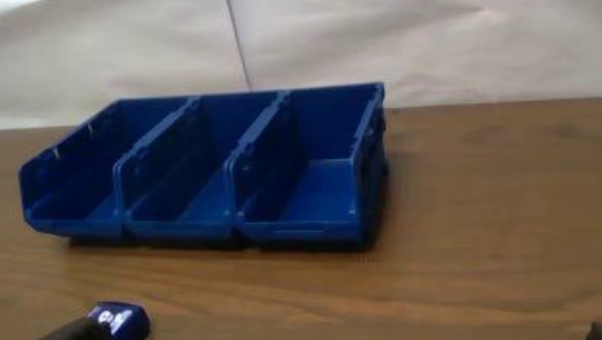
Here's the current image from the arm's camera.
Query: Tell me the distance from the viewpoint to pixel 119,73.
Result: 70.5 cm
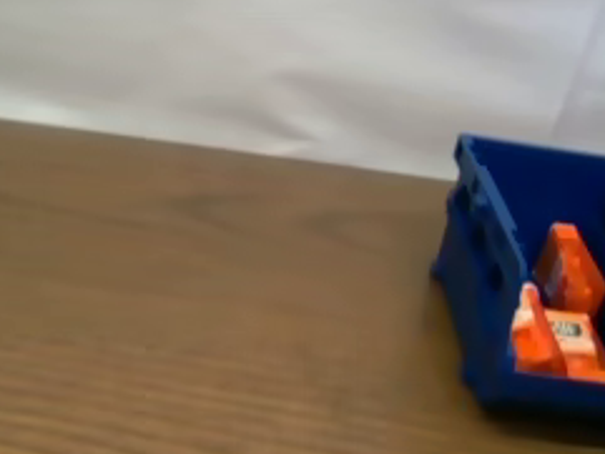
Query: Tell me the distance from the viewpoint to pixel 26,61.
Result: 58.3 cm
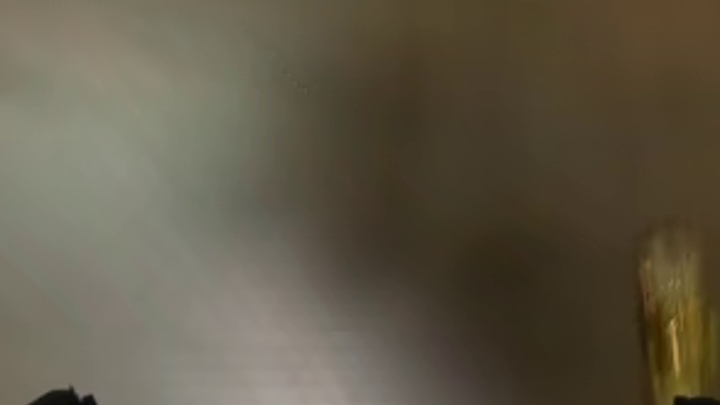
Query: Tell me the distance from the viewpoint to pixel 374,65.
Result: 24.4 cm
